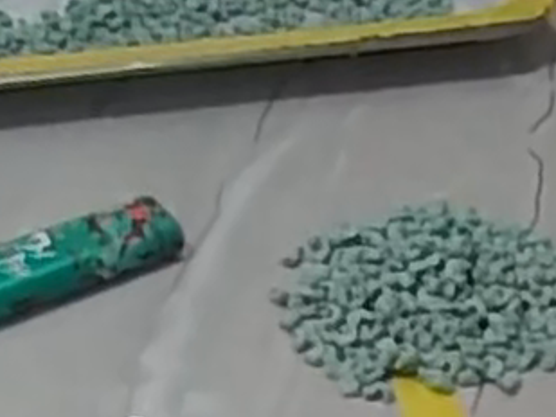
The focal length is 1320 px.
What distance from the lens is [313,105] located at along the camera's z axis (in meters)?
0.448

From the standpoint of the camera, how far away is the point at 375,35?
44.8cm

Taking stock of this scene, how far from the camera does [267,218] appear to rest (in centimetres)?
39.3

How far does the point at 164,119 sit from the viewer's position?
43.8cm

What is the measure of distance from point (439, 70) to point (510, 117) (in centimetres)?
3.3

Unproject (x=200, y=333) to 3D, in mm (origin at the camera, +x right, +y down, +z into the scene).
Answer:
(-21, 33, 354)

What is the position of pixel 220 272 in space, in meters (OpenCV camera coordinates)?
(-0.016, 0.018, 0.374)

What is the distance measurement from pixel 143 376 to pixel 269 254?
59mm

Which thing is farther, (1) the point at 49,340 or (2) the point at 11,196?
(2) the point at 11,196

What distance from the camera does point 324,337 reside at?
34.8 cm

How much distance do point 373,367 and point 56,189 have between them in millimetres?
121

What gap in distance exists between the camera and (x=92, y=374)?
33.9 centimetres

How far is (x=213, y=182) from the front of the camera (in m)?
0.415

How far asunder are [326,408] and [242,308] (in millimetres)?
43

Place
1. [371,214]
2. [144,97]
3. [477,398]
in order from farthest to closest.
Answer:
[144,97], [371,214], [477,398]

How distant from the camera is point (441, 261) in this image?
1.185 ft

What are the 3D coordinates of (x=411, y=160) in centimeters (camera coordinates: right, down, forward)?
(4.2, -1.5, 42.3)

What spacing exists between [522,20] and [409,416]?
0.188 metres

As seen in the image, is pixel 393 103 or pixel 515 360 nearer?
pixel 515 360

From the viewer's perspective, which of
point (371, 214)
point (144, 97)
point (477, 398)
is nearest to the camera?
point (477, 398)

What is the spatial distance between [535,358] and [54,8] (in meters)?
0.239

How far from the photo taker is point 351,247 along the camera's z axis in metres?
0.370

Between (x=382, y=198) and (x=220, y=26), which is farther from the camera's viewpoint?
(x=220, y=26)
